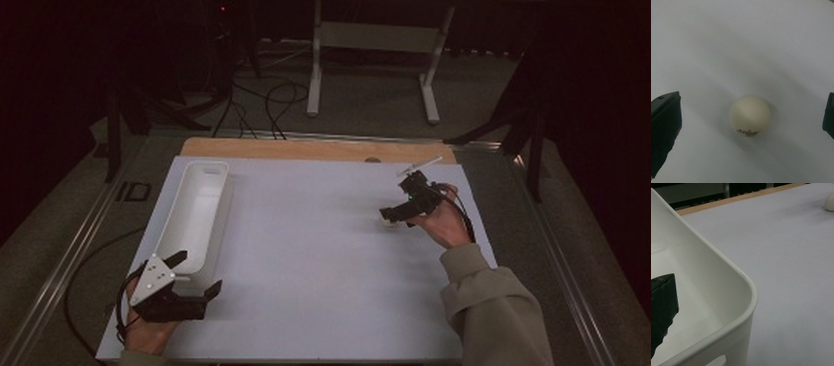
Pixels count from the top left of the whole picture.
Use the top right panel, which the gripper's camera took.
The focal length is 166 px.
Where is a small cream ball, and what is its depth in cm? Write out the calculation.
Location: (750, 117)
Edges: (729, 116), (771, 116)
Apparent span = 771 - 729 = 42 px
Real span ~ 3.8 cm
Depth = focal length * real span / apparent span = 166 * 3.8 / 42 = 15.0 cm
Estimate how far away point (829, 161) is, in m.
0.17
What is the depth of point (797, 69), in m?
0.20
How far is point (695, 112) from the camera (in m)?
0.18
